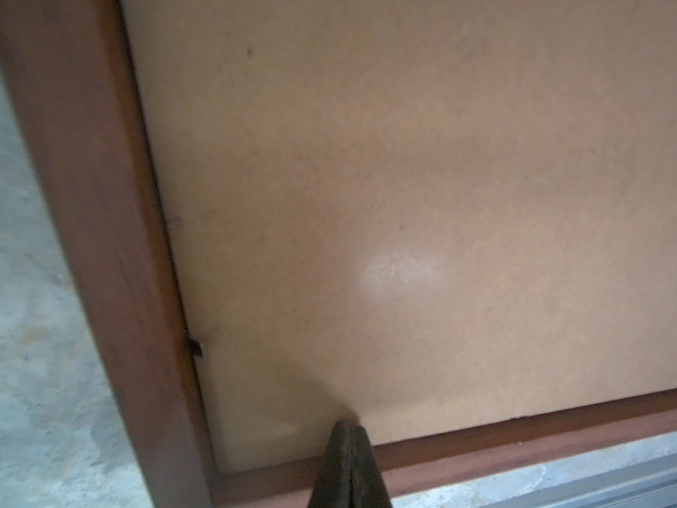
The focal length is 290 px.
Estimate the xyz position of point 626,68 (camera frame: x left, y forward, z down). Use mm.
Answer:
(-70, 70, -42)

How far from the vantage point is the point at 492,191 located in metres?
0.07

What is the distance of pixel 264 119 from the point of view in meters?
0.06

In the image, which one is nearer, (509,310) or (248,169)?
(248,169)

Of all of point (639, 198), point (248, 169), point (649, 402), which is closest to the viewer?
point (248, 169)

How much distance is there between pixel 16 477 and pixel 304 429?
80mm

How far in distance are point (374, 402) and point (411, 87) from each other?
0.272 feet

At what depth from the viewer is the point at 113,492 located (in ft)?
0.29

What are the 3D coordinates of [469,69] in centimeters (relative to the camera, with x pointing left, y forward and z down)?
(-2.9, 6.4, -3.8)

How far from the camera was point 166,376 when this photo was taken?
0.217 feet

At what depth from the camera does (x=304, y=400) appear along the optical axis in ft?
0.28

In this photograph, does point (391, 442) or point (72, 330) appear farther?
point (391, 442)

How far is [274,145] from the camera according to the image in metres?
0.06

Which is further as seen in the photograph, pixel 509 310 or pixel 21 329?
pixel 509 310

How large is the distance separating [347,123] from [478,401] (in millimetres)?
97

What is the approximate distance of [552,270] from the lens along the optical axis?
86 mm

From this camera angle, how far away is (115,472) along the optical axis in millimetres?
85

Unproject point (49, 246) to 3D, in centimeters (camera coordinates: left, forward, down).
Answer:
(6.1, 6.3, -0.1)

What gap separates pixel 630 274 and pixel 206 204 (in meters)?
0.13

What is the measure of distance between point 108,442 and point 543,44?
5.75 inches

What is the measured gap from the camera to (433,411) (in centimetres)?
9.7

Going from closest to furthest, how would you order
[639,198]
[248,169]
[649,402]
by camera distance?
[248,169] → [639,198] → [649,402]

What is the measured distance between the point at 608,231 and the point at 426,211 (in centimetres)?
6.1
